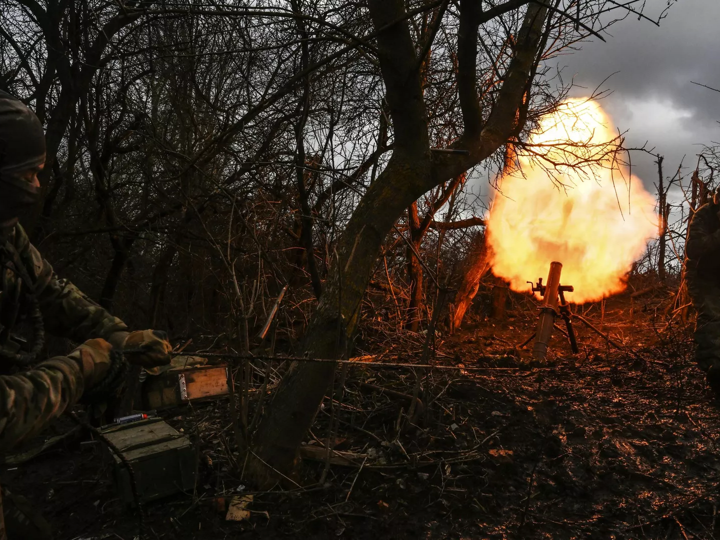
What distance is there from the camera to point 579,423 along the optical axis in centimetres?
472

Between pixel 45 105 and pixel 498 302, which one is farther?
pixel 498 302

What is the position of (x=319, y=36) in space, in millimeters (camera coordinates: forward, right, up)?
(3845, -291, 1690)

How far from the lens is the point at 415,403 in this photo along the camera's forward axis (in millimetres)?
4505

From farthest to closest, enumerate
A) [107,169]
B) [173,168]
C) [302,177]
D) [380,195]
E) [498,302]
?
1. [498,302]
2. [107,169]
3. [173,168]
4. [302,177]
5. [380,195]

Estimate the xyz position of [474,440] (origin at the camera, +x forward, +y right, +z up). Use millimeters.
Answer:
(4322, 939, -1396)

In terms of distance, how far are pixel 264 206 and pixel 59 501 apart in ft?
10.1

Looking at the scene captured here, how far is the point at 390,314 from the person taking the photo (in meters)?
7.23

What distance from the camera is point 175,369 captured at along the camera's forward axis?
14.4 feet

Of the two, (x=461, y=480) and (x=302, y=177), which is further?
(x=302, y=177)

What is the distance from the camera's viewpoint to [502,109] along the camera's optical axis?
4703mm

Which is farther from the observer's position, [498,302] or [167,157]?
[498,302]

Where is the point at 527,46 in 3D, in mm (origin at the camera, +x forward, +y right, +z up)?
(4788, 1518, 2027)

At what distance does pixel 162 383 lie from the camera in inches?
176

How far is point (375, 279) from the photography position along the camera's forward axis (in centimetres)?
729

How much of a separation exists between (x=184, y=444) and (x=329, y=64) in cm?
419

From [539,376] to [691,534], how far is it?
2824 mm

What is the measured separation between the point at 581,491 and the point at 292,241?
423 centimetres

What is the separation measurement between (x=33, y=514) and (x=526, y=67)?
4765 millimetres

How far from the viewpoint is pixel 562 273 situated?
985cm

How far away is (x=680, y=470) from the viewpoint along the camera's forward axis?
4028 millimetres

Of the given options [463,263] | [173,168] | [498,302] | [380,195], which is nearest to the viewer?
[380,195]

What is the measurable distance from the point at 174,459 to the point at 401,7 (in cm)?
350
